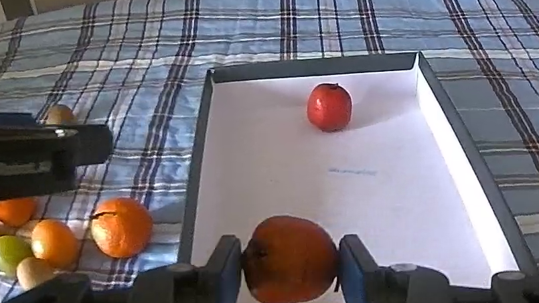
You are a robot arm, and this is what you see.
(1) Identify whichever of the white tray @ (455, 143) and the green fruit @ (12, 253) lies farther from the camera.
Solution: the white tray
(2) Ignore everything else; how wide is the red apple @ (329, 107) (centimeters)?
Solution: 3 centimeters
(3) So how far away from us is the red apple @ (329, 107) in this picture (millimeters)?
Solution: 358 millimeters
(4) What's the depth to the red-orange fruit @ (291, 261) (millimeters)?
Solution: 131 millimeters
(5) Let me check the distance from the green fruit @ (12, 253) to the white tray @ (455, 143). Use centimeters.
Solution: 30 centimeters
